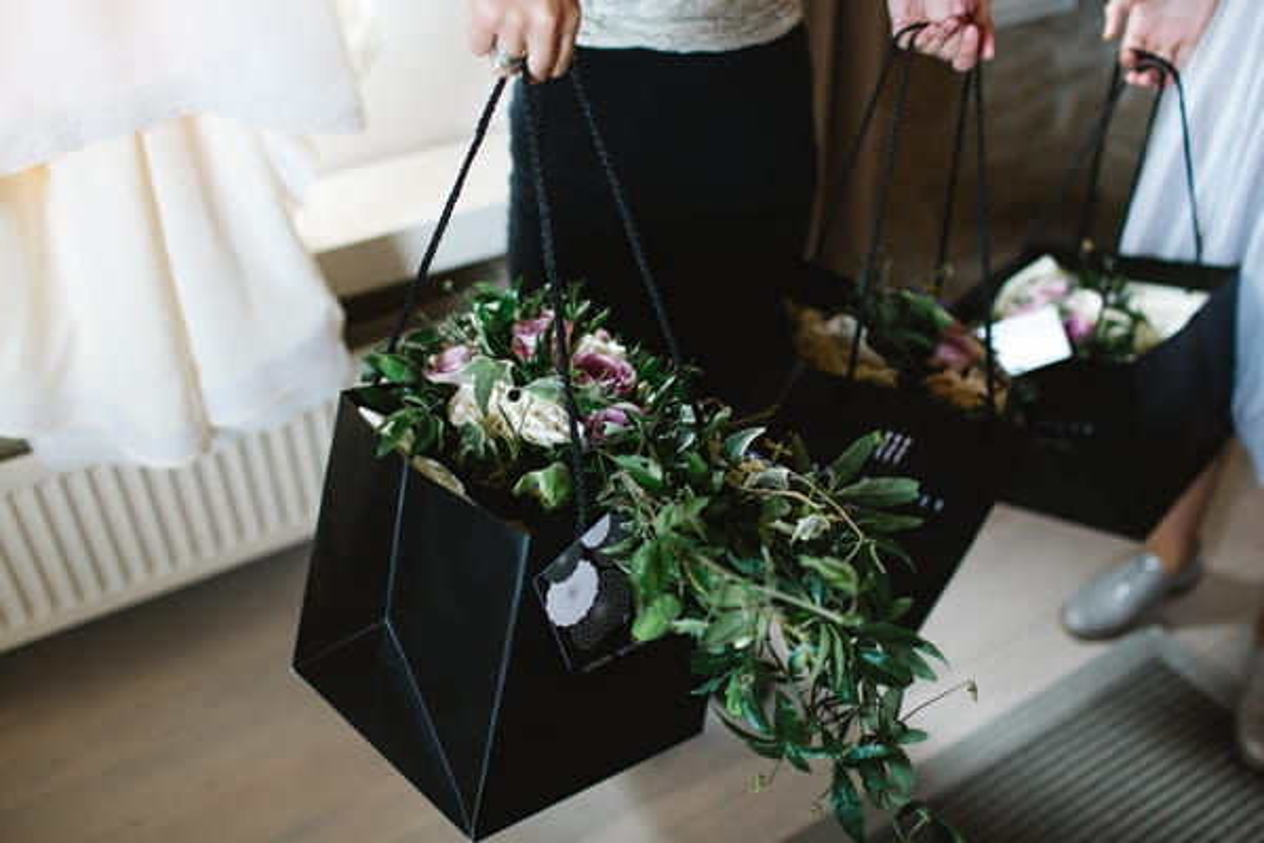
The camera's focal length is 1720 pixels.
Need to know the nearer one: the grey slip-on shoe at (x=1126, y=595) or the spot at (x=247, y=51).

the spot at (x=247, y=51)

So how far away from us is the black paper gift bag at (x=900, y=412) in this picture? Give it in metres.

1.55 meters

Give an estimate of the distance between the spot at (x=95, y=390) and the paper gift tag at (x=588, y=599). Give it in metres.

0.74 meters

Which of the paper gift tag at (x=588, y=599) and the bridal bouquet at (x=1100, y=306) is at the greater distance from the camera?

the bridal bouquet

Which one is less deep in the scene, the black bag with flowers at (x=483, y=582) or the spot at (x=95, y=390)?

the black bag with flowers at (x=483, y=582)

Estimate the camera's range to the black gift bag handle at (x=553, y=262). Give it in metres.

1.21 meters

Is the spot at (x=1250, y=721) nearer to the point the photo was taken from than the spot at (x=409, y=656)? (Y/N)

N

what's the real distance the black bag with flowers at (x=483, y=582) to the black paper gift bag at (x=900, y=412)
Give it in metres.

0.52 meters

